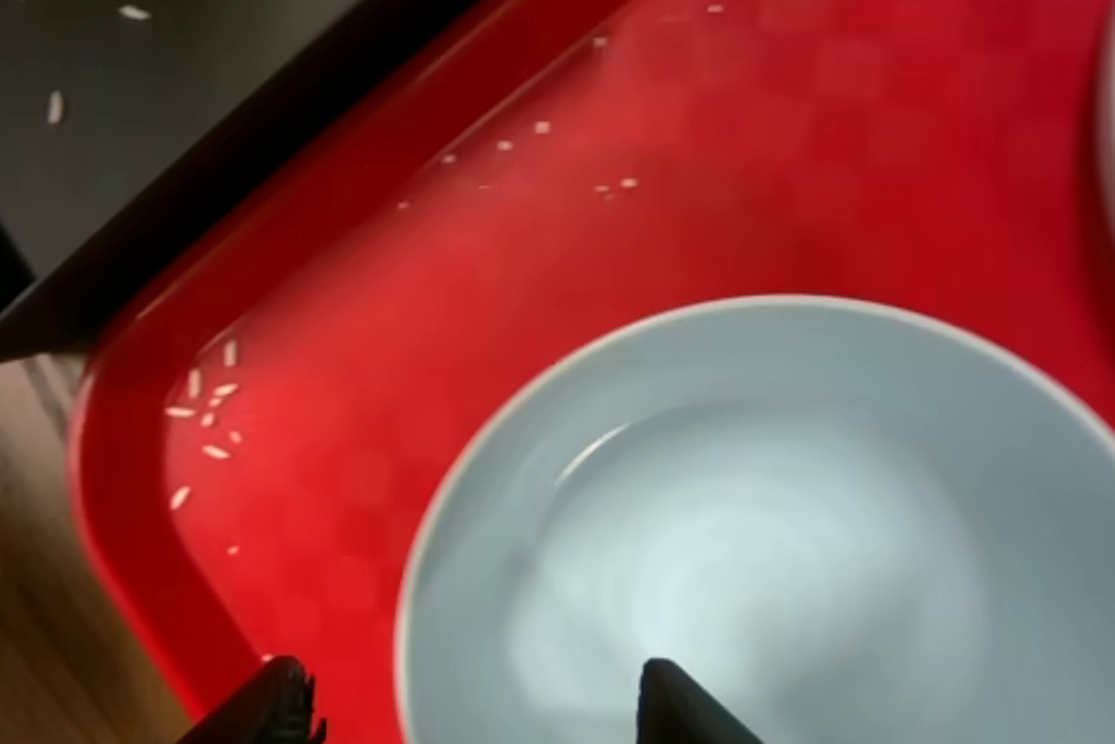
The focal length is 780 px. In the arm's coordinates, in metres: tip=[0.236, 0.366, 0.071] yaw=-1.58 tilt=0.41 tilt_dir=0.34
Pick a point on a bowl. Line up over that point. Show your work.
Bowl: pixel (794, 497)
Where the gripper would land: (522, 558)
Error right in the image ≈ 0.056 m
Error up in the image ≈ 0.015 m
Image right, in the arm's axes = (cos(yaw), sin(yaw)) = (cos(-1.58), sin(-1.58)) = (-0.009, -1.000)
Image up, in the arm's axes = (-sin(yaw), cos(yaw)) = (1.000, -0.009)
Move = error right · image right + error up · image up = 0.056 · (-0.009, -1.000) + 0.015 · (1.000, -0.009) = (0.014, -0.056) m
Target = tip + move = (0.236, 0.366) + (0.014, -0.056) = (0.250, 0.310) m
Length of the move = √(0.014² + (-0.056)²) = 0.058 m
Already lined up (within 0.02 m)? 0.058 ≥ 0.02, so no
